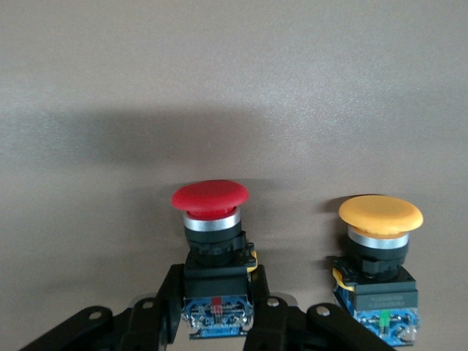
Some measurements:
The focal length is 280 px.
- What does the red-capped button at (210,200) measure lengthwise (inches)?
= 1.4
